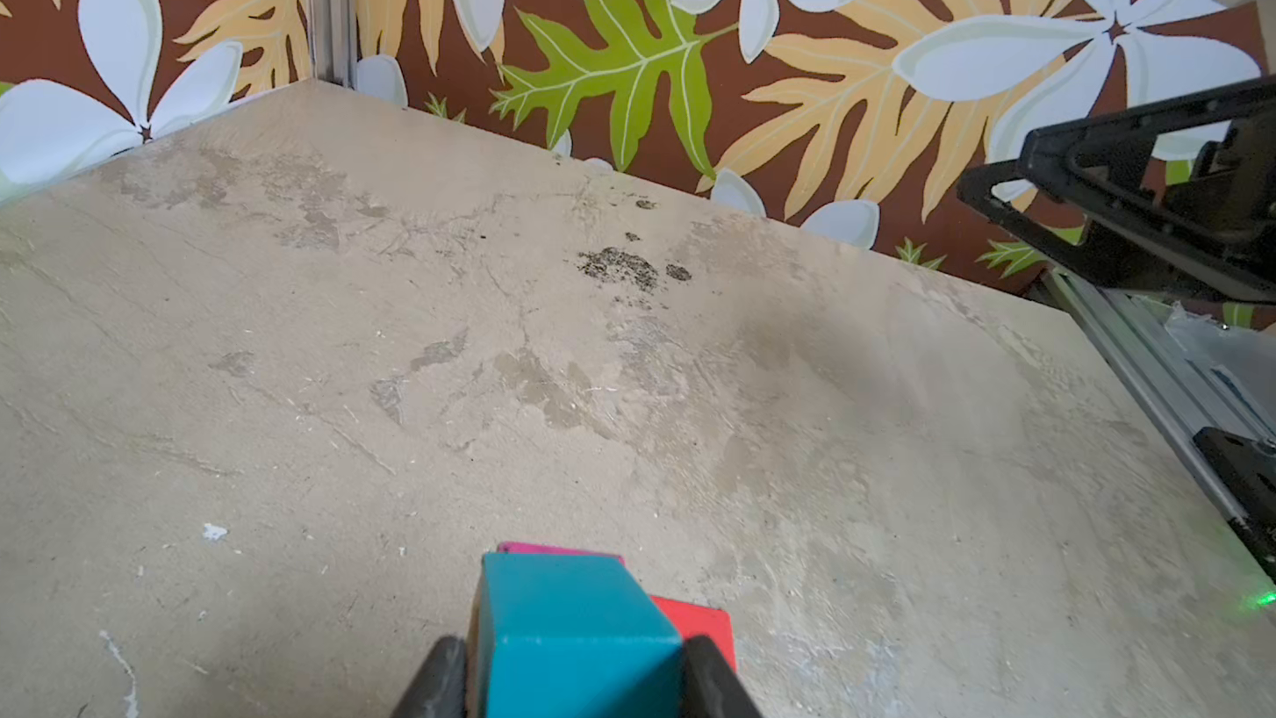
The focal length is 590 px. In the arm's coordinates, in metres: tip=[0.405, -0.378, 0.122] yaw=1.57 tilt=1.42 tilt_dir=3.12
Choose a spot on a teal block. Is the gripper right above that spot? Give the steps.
Teal block: at (579, 648)
Where the gripper would land: (567, 678)
Error right in the picture ≈ 0.000 m
Error up in the picture ≈ -0.002 m
Picture right, in the arm's axes = (cos(yaw), sin(yaw)) = (cos(1.57), sin(1.57)) = (0.001, 1.000)
Picture up, in the arm's axes = (-sin(yaw), cos(yaw)) = (-1.000, 0.001)
Move = error right * picture right + error up * picture up = 0.000 * (0.001, 1.000) + (-0.002) * (-1.000, 0.001) = (0.002, 0.000) m
Goal = tip + move = (0.405, -0.378) + (0.002, 0.000) = (0.407, -0.378) m
Length of the move = sqrt(0.002^2 + 0.000^2) = 0.002 m
Lined up (within 0.02 m)? 0.002 < 0.02, so yes
